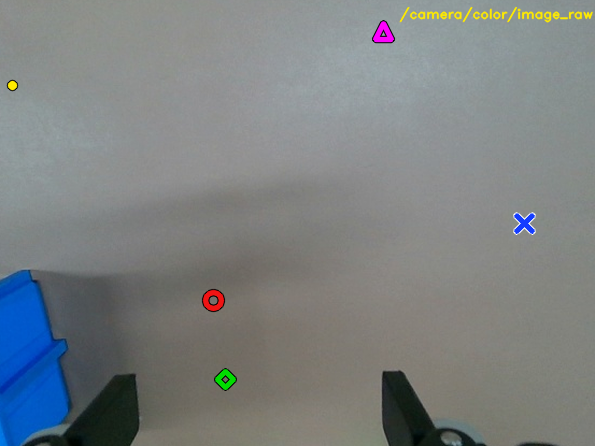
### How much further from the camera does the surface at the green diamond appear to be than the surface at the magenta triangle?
126 millimeters, approximately.

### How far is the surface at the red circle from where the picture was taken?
Its depth is about 605 millimeters.

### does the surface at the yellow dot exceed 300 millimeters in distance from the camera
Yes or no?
yes

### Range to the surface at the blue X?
About 559 millimeters.

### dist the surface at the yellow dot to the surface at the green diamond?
Around 512 millimeters.

